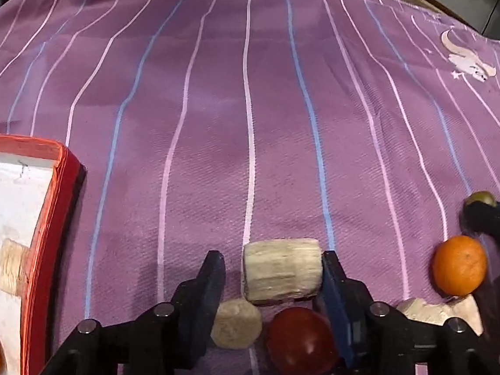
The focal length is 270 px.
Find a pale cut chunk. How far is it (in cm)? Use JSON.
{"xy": [282, 276], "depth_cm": 10.8}
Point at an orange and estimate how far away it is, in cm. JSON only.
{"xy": [459, 265], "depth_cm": 11.5}
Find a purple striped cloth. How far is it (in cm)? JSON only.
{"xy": [273, 90], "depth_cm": 18.3}
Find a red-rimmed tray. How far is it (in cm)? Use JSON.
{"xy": [68, 173], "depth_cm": 11.6}
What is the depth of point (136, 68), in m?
0.180
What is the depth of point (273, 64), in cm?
19.9
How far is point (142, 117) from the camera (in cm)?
15.8
